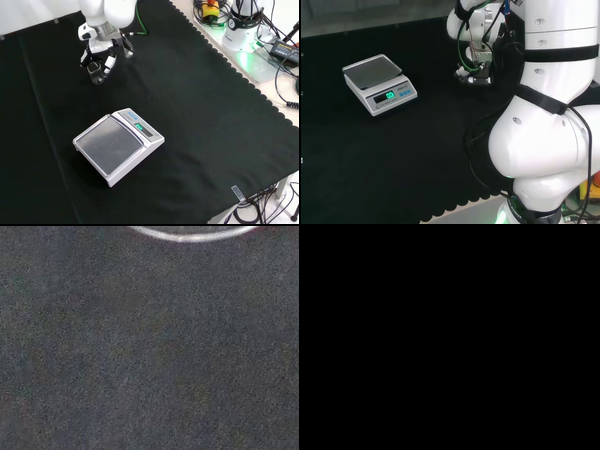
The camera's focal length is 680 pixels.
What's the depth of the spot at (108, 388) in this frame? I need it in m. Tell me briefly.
Estimated at 0.126 meters.
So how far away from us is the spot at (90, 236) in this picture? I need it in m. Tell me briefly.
Around 0.156 meters.
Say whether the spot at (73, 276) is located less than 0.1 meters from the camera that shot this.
no
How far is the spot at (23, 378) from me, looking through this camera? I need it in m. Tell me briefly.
Estimated at 0.130 meters.
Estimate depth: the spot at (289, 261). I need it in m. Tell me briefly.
0.143 meters.
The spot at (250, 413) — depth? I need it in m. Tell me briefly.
Around 0.119 meters.
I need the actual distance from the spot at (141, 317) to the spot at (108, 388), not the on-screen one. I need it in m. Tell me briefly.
Roughly 0.018 meters.
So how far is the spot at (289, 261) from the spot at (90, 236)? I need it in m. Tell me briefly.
That's roughly 0.045 meters.
